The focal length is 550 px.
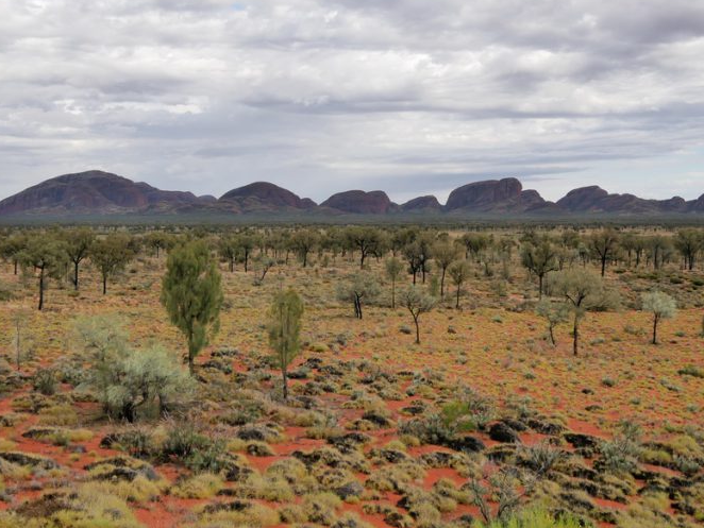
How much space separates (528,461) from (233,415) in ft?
36.3

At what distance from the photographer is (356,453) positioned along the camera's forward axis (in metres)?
18.9

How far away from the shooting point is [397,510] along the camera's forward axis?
47.4 feet

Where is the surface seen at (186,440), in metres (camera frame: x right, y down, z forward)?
(-5.09, 5.44, 17.34)

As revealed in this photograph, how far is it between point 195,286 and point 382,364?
44.1 feet

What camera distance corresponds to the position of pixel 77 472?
14576 mm

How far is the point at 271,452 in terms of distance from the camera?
18.6 meters

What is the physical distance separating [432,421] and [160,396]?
1077cm

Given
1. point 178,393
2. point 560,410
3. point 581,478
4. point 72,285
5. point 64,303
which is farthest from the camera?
point 72,285

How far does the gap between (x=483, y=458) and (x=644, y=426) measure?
10.1m

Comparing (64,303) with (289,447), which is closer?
(289,447)

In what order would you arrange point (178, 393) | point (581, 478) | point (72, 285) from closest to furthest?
point (581, 478) → point (178, 393) → point (72, 285)

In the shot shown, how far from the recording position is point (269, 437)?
785 inches

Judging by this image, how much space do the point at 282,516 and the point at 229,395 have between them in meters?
12.4

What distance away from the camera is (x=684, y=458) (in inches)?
818

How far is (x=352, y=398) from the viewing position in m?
26.7

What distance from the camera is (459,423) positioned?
2266 centimetres

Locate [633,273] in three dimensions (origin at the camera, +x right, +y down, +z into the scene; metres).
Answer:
(38.93, 1.37, 75.42)

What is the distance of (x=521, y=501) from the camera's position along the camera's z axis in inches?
573

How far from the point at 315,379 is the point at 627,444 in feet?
50.0

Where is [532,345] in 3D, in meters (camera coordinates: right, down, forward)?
(13.45, 6.11, 41.01)

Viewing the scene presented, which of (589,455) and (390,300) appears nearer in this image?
(589,455)

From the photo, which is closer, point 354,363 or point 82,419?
point 82,419
